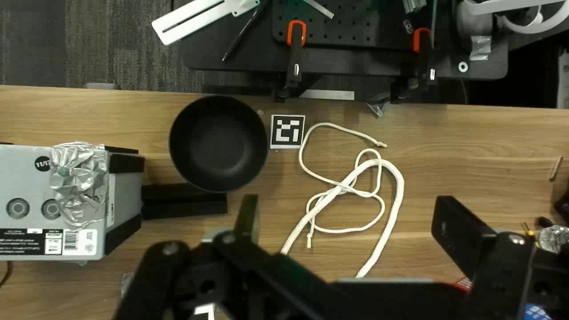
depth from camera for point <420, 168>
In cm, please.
70.7 cm
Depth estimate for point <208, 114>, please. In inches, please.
24.0 in
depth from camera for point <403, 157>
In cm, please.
70.1 cm
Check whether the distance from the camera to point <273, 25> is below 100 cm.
Yes
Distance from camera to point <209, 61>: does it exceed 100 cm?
No
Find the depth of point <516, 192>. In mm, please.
746 mm
